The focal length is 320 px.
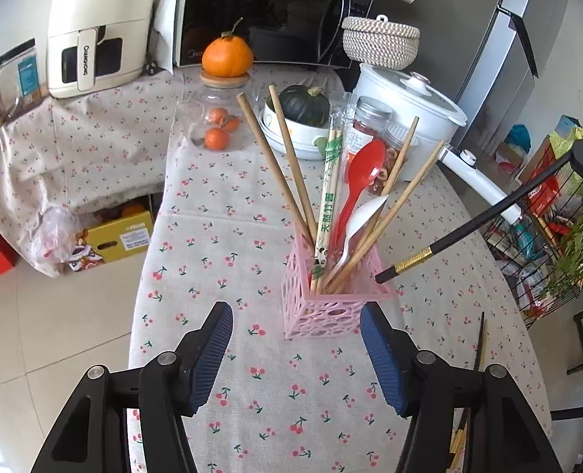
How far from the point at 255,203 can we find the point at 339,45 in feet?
1.557

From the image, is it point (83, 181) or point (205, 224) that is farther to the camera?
point (83, 181)

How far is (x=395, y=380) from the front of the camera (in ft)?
0.204

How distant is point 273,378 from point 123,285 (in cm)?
51.0

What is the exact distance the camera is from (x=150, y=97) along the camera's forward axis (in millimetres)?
422

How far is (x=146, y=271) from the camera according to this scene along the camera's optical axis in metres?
0.267

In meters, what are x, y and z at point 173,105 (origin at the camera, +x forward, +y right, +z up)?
(0.466, -0.254, 0.282)

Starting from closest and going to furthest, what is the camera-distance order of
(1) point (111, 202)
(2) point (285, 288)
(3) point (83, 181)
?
(2) point (285, 288)
(3) point (83, 181)
(1) point (111, 202)

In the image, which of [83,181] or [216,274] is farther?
[83,181]

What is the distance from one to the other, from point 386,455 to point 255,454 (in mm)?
132

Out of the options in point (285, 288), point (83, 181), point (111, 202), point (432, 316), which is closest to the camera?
point (285, 288)

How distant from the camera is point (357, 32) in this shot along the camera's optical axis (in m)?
0.387

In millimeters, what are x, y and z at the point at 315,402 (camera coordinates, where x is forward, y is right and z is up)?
(214, 22, -160)

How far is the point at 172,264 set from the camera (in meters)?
0.277

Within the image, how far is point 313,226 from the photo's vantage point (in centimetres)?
21.8

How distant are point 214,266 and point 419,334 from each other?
26.4cm

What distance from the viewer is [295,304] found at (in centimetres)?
21.7

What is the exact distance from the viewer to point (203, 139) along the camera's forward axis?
41.0cm

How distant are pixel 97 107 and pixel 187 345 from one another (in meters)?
0.536

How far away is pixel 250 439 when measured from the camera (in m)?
0.179

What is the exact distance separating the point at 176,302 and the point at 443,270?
1.256 feet

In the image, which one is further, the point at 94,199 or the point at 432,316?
the point at 94,199

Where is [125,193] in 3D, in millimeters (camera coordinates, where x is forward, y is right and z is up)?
(508, -383, 100)
